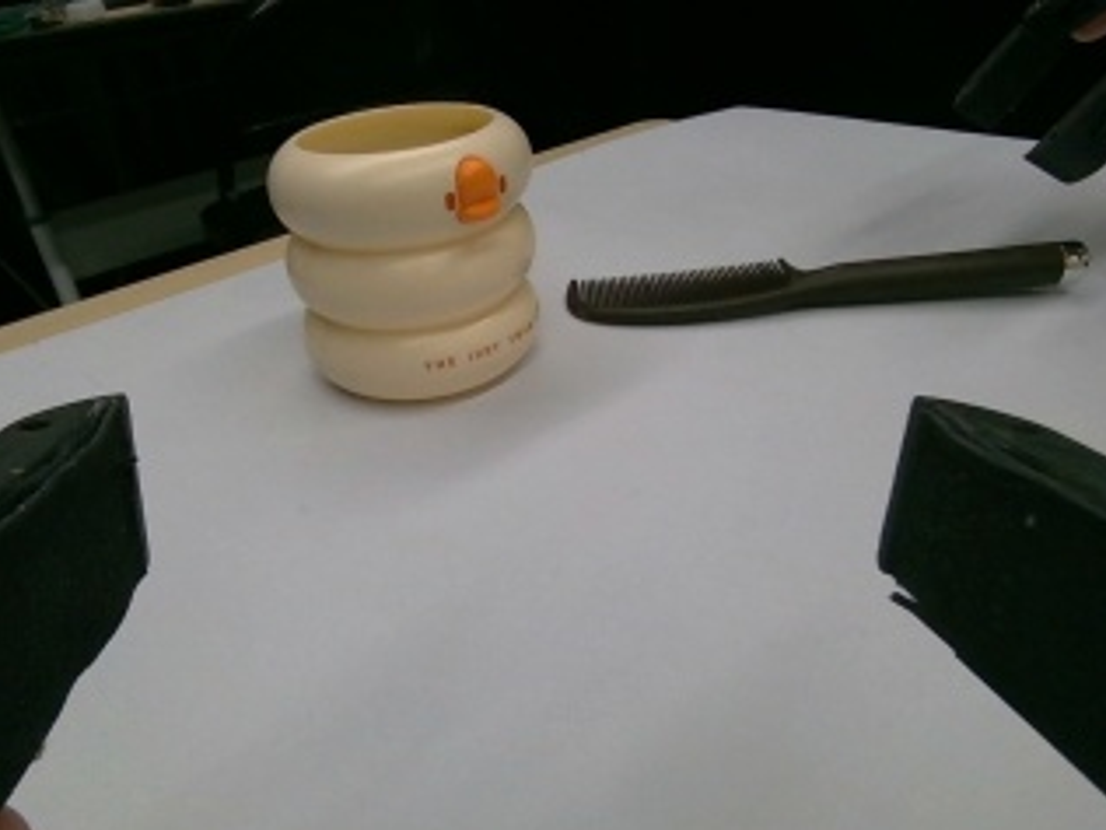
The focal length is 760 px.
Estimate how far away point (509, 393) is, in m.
0.314
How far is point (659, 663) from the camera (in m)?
0.196
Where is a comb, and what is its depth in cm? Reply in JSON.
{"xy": [722, 292], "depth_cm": 34.8}
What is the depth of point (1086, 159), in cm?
31.8
